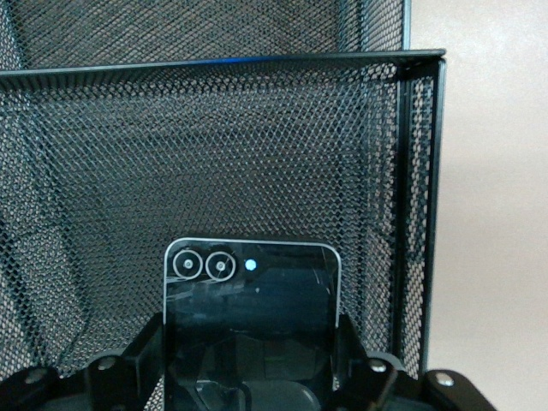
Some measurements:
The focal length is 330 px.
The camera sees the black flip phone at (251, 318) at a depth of 5 inches.
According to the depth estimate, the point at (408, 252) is 6 inches from the camera.
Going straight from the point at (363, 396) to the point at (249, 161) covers 8 inches.
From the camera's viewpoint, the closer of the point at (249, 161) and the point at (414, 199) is the point at (414, 199).
